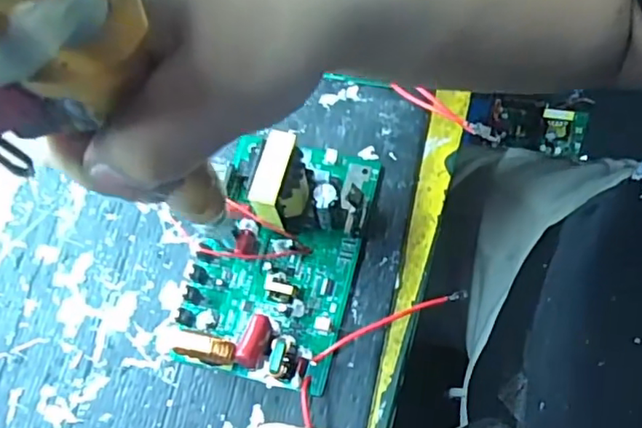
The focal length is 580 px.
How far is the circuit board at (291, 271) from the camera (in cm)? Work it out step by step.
Edge pixels: (296, 134), (233, 373)
Real size ≈ 14.5 cm
Size in the image = √((296 − 233)² + (373 − 134)²) = 247 px
Depth = focal length × real size ÷ size in the image = 580 × 14.5 ÷ 247 = 34.0 cm
